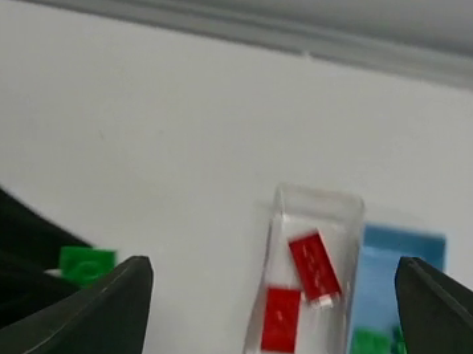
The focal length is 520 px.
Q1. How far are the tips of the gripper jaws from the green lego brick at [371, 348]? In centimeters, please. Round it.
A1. 35

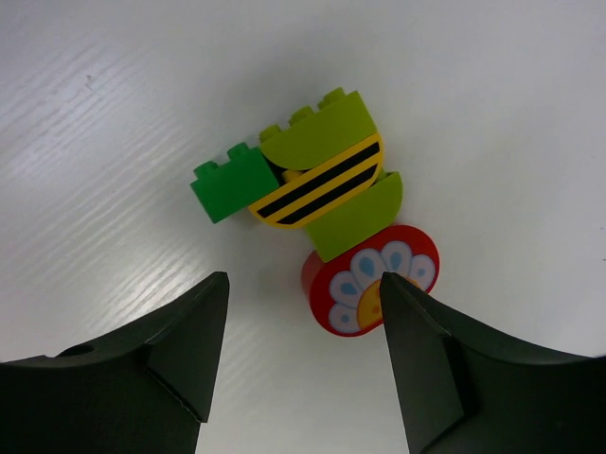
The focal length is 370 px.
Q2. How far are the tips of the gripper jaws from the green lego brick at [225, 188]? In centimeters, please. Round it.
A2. 5

